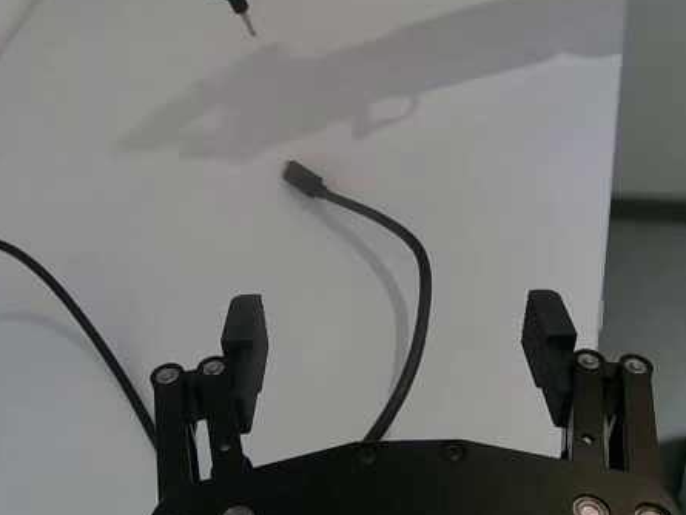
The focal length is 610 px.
[request] What is the distance between the camera and the plug @ <298, 173>?
[reply] 35.3 centimetres
[request] Of pixel <589, 415> and pixel <68, 430>, is the latter farther from the camera? Yes or no?
[reply] yes
[request] Depth to pixel <107, 404>, please.
[reply] 29.3 centimetres
[request] Camera distance of pixel <406, 330>?
[reply] 28.3 centimetres
[request] Find out if pixel <655, 495> is farther than 7 centimetres from the camera
Yes or no?
[reply] yes
[request] Work out how far the plug @ <298, 173> is from pixel <107, 404>.
[reply] 15.8 centimetres
[request] am i right that pixel <523, 286> is further from camera than pixel <261, 151>
Yes or no?
[reply] no
[request] Judging from the image, how far is pixel <523, 286> from pixel <68, 430>?
[reply] 22.5 centimetres
